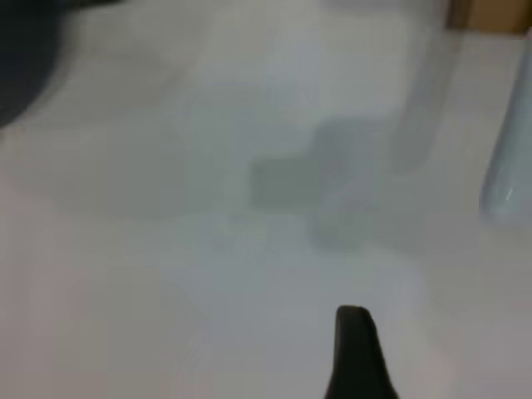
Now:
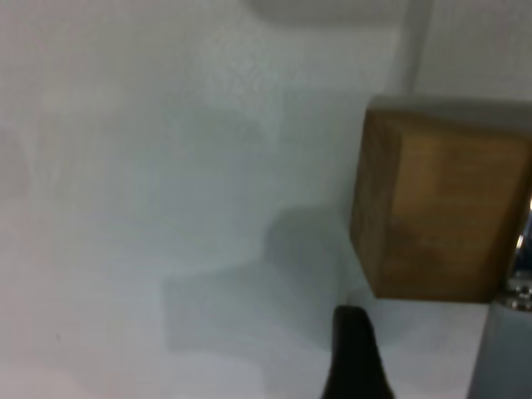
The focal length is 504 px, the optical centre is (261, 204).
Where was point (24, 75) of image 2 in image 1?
out of view
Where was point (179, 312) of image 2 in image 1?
[314, 107]
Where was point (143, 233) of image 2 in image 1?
[297, 50]
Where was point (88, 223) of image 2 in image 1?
[264, 42]
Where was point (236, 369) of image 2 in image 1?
[347, 151]
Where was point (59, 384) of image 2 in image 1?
[233, 157]
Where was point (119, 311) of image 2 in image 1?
[276, 105]
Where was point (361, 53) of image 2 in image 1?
out of view
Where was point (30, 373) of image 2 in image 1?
[216, 148]
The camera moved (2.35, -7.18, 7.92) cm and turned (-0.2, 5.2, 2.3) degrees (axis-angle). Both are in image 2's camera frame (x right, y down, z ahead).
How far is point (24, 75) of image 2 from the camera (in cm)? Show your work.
Same point in image 1: out of view, so can't triangulate
Depth by eye ≈ 11.8 cm
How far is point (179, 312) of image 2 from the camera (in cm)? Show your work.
Same point in image 1: (314, 107)
Lens distortion: small
With the camera's turn undone = (314, 107) rotated by (0.2, -5.2, -2.3) degrees = (264, 105)
Parallax in y = 105 − 312 = -207 px
Pixels from centre = 105 − 204 = -99 px
Depth = (focal length × move down − pixels from centre × move ahead) ÷ parallax = (504 × (-7.18) − (-99) × 7.92) ÷ (-207) = (-3618.72 − (-784.08)) ÷ (-207) = -2834.64 ÷ (-207) = 13.7 cm
